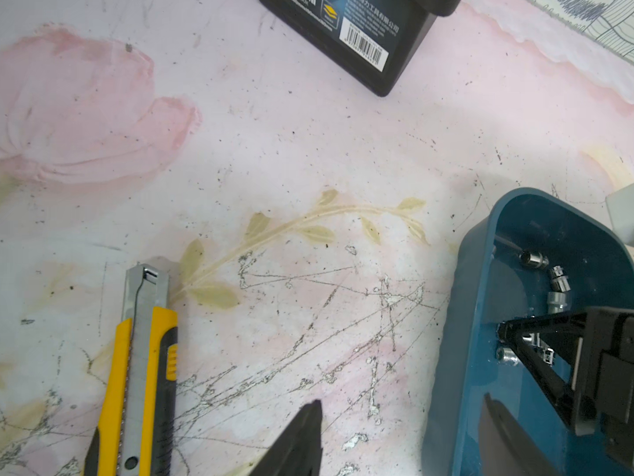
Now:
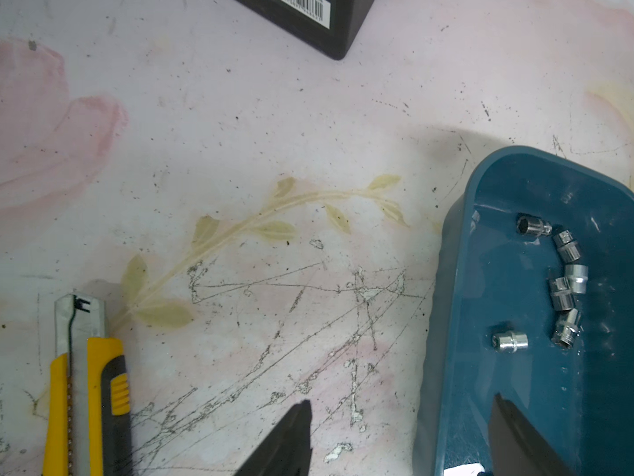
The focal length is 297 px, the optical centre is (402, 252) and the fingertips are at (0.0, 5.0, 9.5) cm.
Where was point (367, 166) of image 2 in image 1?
[398, 188]
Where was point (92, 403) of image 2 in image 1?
[150, 366]
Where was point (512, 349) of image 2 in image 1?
[513, 362]
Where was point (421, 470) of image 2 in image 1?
[435, 466]
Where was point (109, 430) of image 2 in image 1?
[161, 393]
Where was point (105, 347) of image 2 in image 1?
[166, 317]
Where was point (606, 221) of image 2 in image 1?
[594, 260]
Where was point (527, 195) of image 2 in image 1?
[531, 231]
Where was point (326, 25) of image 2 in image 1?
[379, 68]
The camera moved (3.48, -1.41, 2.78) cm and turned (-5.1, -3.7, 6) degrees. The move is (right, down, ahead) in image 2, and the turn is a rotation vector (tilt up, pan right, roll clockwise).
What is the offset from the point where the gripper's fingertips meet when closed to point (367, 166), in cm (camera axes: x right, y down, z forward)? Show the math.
Match in image 1: (398, 188)
Lens distortion: small
Corrected for the turn = (398, 188) rotated by (5.1, 3.7, -6) degrees = (409, 159)
Shift in x = 409 - 367 = 42 px
Pixels from centre = 409 - 402 = 7 px
Depth = (focal length * move right - pixels from centre * move ahead) / shift = (297 * 3.48 - 7 * 2.78) / 42 = (1033.56 - 19.46) / 42 = 1014.1 / 42 = 24.1 cm
Right of the camera: about -2.8 cm
Down from the camera: about -6.5 cm
From the fingertips = (right, down, depth) - fingertips = (-2.8, -6.5, 24.1) - (0.0, 5.0, 9.5) = (-2.8, -11.5, 14.6) cm
Between the fingers? no
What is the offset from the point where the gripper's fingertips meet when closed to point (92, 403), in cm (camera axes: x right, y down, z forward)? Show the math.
Match in image 1: (150, 366)
Lens distortion: small
Corrected for the turn = (150, 366) rotated by (5.1, 3.7, -6) degrees = (199, 354)
Shift in x = 199 - 92 = 107 px
Pixels from centre = 199 - 402 = -203 px
Depth = (focal length * move right - pixels from centre * move ahead) / shift = (297 * 3.48 - (-203) * 2.78) / 107 = (1033.56 - (-564.34)) / 107 = 1597.9 / 107 = 14.9 cm
Right of the camera: about -15.6 cm
Down from the camera: about 7.2 cm
From the fingertips = (right, down, depth) - fingertips = (-15.6, 7.2, 14.9) - (0.0, 5.0, 9.5) = (-15.6, 2.2, 5.4) cm
Between the fingers? no
